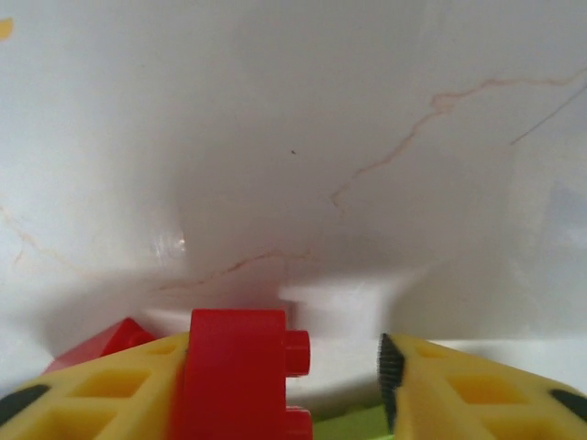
Q: Estimate depth: the red studded brick at pixel x=240, y=376. (Unit: cm)
A: 7.0
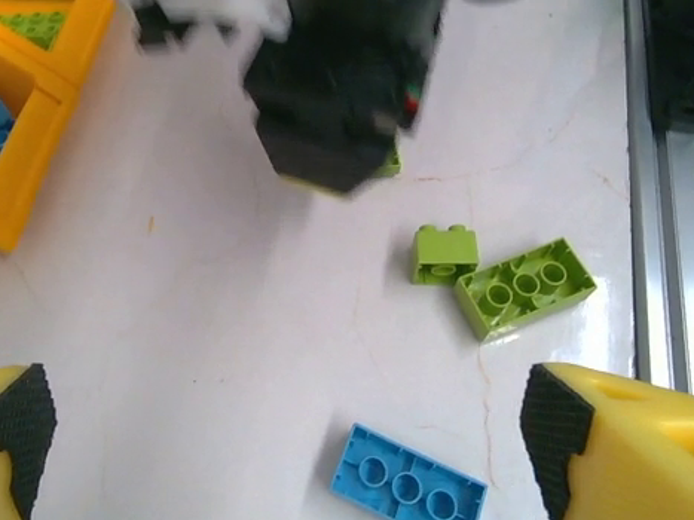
Q: Estimate depth: the small lime brick at pixel x=445, y=253. (Unit: cm)
A: 30.7
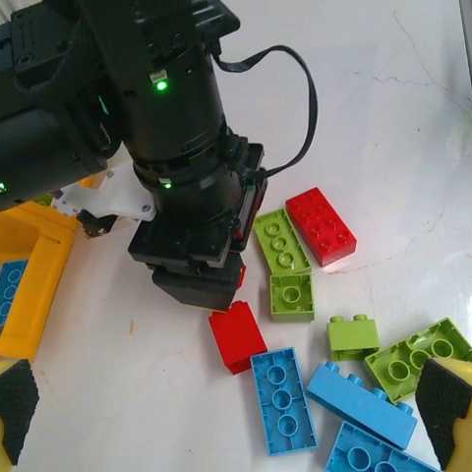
Q: Estimate depth: the small red brick. (Unit: cm)
A: 27.6
